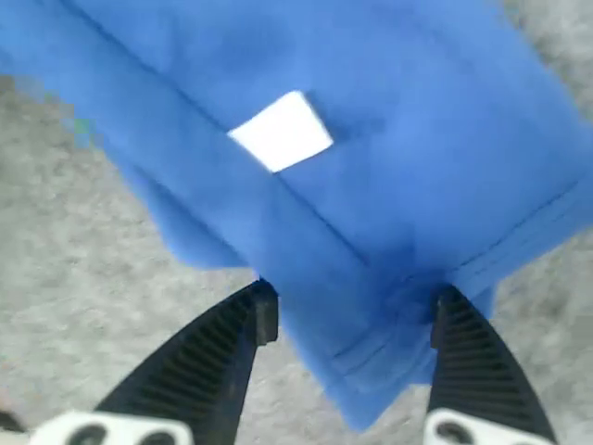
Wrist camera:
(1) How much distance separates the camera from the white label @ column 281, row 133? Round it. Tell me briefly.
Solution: 0.13 m.
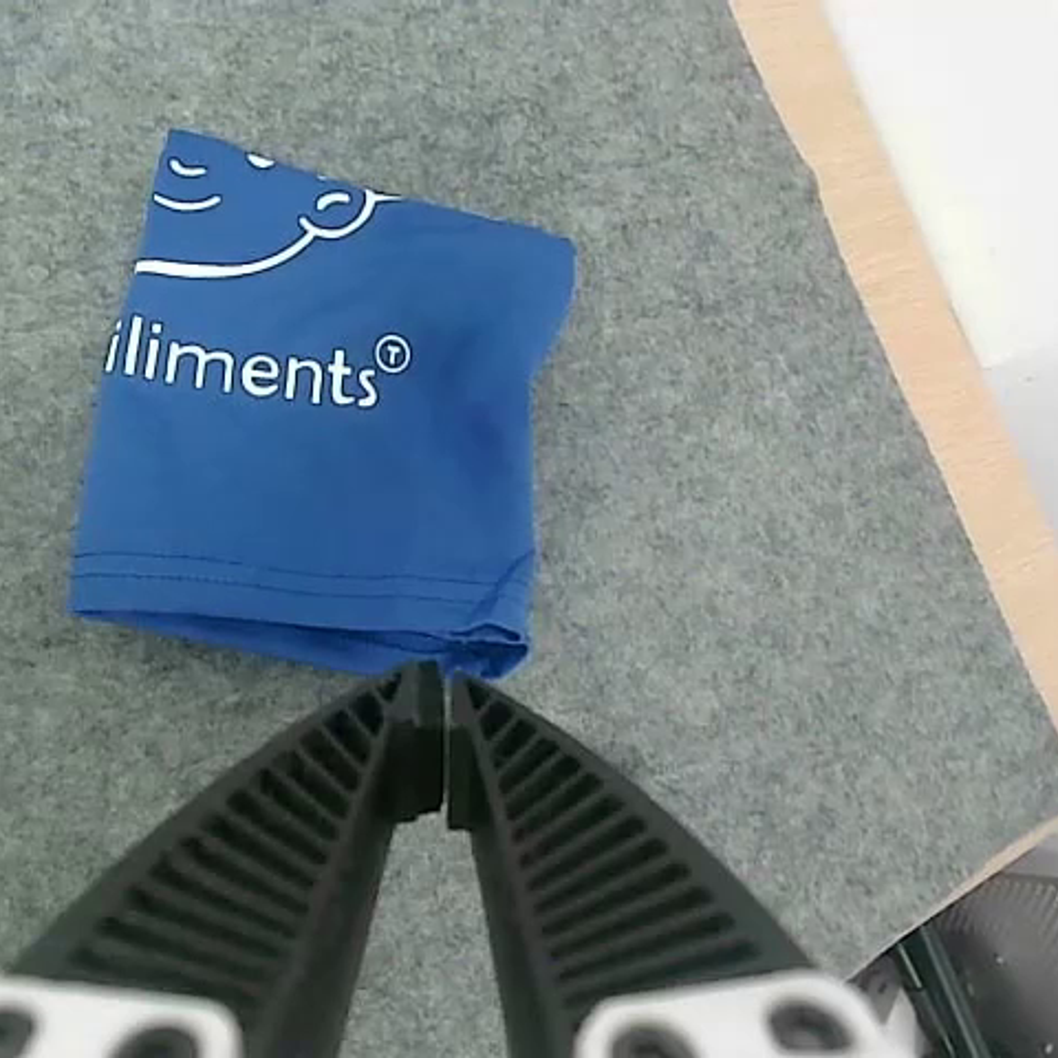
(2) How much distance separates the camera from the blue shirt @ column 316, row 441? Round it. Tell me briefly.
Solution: 0.30 m.
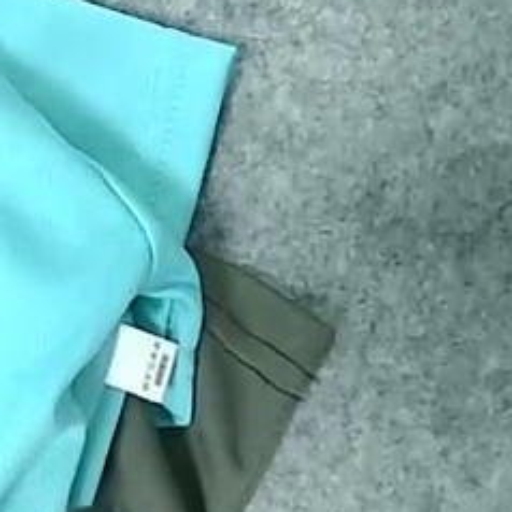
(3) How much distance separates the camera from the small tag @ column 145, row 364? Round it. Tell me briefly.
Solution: 0.20 m.
